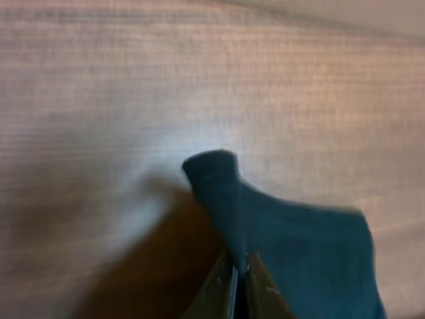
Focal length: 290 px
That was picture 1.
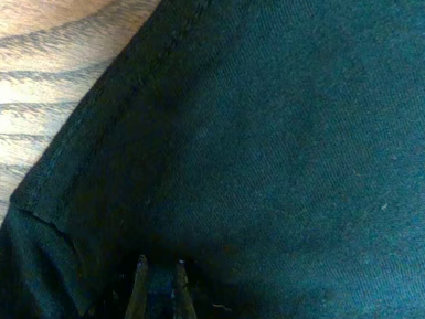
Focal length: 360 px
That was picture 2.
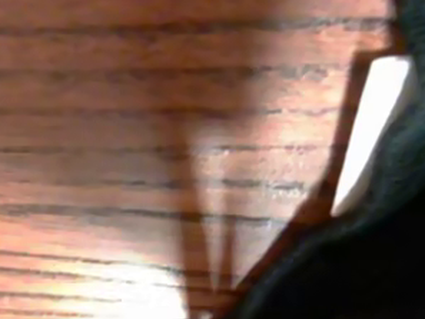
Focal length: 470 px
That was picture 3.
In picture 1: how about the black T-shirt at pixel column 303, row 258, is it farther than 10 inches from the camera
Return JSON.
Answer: {"answer": false}
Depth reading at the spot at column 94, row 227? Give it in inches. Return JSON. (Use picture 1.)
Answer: {"answer_in": 6}
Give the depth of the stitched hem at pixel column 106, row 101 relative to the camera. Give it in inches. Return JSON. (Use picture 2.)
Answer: {"answer_in": 3}
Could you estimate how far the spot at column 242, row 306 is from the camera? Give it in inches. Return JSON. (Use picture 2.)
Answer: {"answer_in": 4}
